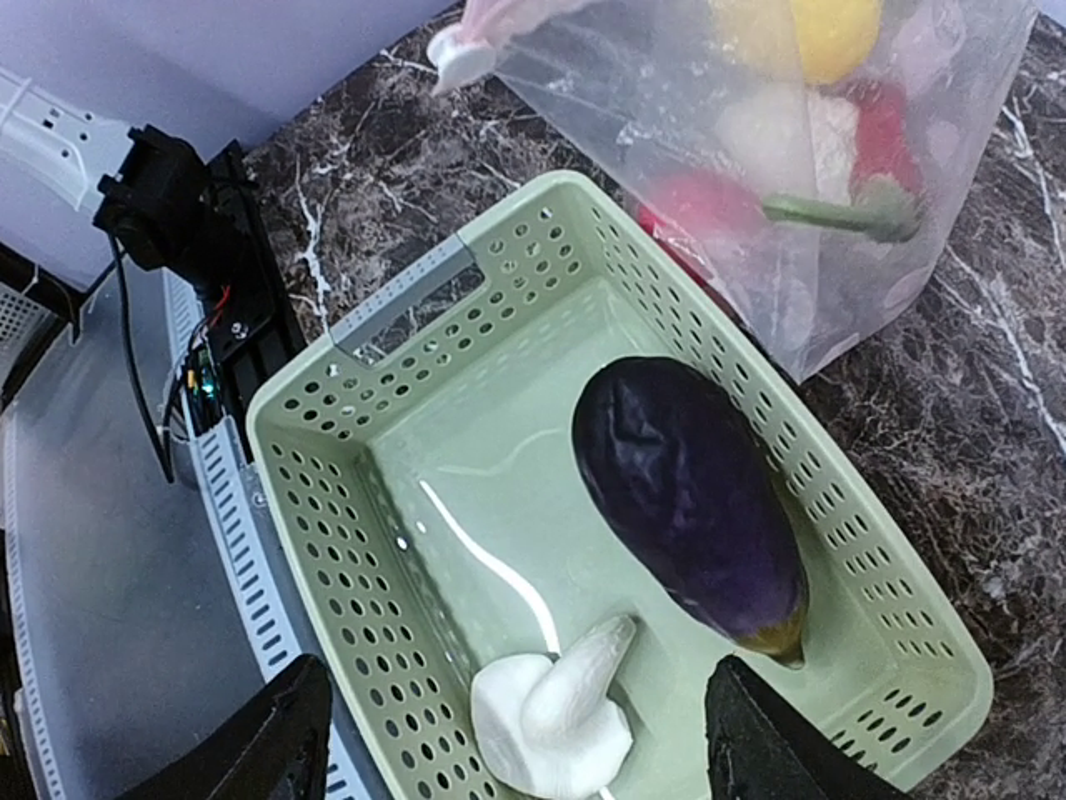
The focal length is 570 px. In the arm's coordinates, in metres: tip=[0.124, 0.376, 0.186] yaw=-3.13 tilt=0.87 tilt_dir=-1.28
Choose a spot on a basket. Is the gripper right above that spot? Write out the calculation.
Basket: pixel (450, 545)
Spot straight below the gripper: (633, 645)
Offset right in the picture ≈ -0.098 m
Offset up in the picture ≈ 0.052 m
Picture right, in the arm's axes = (cos(yaw), sin(yaw)) = (cos(-3.13), sin(-3.13)) = (-1.000, -0.012)
Picture up, in the arm's axes = (-sin(yaw), cos(yaw)) = (0.012, -1.000)
Move = offset right × picture right + offset up × picture up = -0.098 × (-1.000, -0.012) + 0.052 × (0.012, -1.000) = (0.099, -0.051) m
New position = tip + move = (0.124, 0.376) + (0.099, -0.051) = (0.223, 0.325) m
Distance to move = √(0.099² + (-0.051)²) = 0.111 m
Lined up (within 0.02 m)? 0.111 ≥ 0.02, so no
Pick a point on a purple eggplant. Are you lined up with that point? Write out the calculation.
Purple eggplant: pixel (672, 465)
Spot straight below the gripper: (633, 645)
Offset right in the picture ≈ 0.024 m
Offset up in the picture ≈ 0.068 m
Picture right, in the arm's axes = (cos(yaw), sin(yaw)) = (cos(-3.13), sin(-3.13)) = (-1.000, -0.012)
Picture up, in the arm's axes = (-sin(yaw), cos(yaw)) = (0.012, -1.000)
Move = offset right × picture right + offset up × picture up = 0.024 × (-1.000, -0.012) + 0.068 × (0.012, -1.000) = (-0.023, -0.068) m
New position = tip + move = (0.124, 0.376) + (-0.023, -0.068) = (0.101, 0.308) m
Distance to move = √((-0.023)² + (-0.068)²) = 0.072 m
Lined up (within 0.02 m)? 0.072 ≥ 0.02, so no
